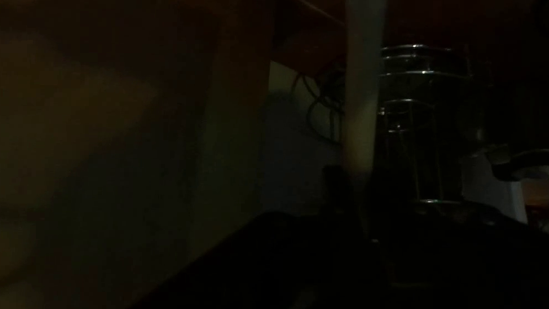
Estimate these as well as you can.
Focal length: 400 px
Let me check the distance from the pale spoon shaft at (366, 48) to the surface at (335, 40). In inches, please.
9.1 inches
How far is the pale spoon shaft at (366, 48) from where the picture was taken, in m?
0.124 meters
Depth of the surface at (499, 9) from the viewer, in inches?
11.4 inches
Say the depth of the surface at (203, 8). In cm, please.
25.5 centimeters
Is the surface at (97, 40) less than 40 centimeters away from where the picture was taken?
Yes
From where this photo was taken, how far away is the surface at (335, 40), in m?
0.343 meters
